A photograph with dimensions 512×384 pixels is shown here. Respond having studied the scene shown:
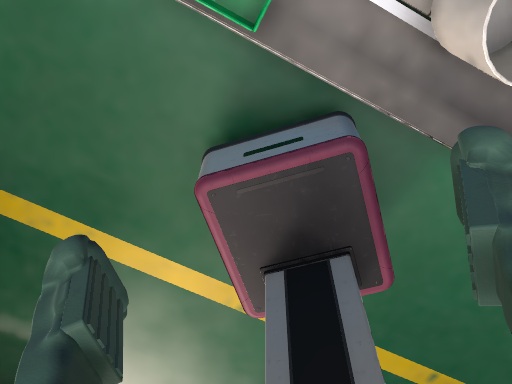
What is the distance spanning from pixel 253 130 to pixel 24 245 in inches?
30.66

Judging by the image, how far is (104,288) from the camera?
5.00 inches

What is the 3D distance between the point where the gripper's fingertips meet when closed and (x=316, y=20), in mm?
561

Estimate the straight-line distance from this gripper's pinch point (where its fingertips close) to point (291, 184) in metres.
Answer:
0.852

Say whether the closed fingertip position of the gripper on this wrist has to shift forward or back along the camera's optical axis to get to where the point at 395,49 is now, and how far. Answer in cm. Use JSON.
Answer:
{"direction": "forward", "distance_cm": 51.4}

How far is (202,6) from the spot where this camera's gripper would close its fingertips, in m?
0.564

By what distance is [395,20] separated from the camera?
631 mm

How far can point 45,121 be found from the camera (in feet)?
3.880

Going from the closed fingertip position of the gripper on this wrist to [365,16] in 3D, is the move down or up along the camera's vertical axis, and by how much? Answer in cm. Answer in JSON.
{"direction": "up", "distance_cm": 25.1}

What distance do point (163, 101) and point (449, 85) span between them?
0.709 meters

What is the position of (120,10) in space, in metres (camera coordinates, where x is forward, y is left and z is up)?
(1.053, 0.312, 0.418)

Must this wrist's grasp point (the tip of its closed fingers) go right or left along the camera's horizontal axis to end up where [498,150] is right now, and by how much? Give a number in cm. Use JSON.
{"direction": "right", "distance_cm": 5.2}

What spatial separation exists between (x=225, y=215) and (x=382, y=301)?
69.3 cm

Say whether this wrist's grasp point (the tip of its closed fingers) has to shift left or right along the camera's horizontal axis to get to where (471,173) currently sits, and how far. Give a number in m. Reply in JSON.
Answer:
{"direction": "right", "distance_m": 0.045}

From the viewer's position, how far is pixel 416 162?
3.993 feet

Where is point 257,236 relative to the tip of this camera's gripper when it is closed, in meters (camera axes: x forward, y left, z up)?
(0.913, 0.002, -0.093)

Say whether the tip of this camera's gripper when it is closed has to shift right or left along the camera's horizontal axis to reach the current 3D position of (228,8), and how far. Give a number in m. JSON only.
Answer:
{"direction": "left", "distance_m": 0.043}

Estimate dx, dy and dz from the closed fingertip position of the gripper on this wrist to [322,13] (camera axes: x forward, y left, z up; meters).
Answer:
(0.493, -0.086, 0.255)

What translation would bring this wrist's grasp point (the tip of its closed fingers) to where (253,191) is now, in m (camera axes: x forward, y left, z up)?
(0.859, 0.011, 0.011)

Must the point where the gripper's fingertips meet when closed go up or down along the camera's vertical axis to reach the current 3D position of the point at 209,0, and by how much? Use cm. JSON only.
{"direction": "up", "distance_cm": 26.5}
